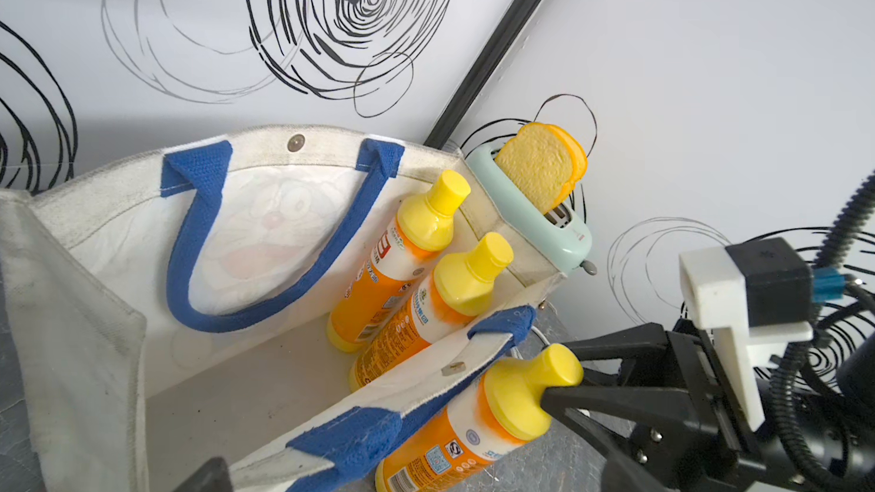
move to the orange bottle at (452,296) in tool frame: right: 0.029 meters, down: 0.084 meters, forward: 0.196 meters
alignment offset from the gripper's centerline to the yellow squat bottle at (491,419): right: 0.052 meters, down: 0.131 meters
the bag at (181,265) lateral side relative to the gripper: left
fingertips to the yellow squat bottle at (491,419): 0.190 meters
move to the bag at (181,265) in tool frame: left: 0.144 meters, down: 0.032 meters, forward: 0.151 meters
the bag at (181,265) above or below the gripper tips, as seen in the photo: above
